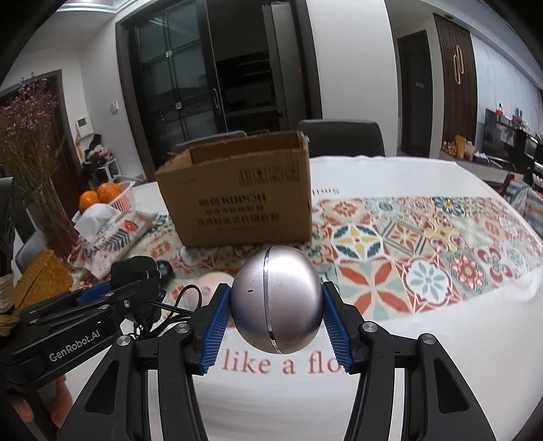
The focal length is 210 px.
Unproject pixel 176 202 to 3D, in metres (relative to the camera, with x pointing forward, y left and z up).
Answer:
(0.309, 0.159, 0.051)

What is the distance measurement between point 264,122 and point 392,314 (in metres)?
3.406

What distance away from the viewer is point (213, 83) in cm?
121.4

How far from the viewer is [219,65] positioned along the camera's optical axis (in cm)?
247.9

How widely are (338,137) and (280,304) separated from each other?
2.756ft

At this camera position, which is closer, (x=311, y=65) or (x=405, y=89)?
(x=311, y=65)

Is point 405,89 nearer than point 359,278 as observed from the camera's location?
No

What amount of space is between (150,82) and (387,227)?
1.948 m

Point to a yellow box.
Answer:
(40, 277)

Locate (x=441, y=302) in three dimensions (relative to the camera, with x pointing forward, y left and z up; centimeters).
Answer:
(20.0, -22.0, -9.0)

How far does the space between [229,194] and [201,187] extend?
4.4 centimetres

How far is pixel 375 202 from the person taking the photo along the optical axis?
1.341 feet

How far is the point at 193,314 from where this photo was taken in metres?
0.084

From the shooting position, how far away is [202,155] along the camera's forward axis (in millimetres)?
399

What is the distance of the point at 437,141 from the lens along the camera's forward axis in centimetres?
190.0

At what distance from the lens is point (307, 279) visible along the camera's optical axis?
10.4cm

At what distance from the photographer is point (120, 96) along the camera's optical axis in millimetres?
1122
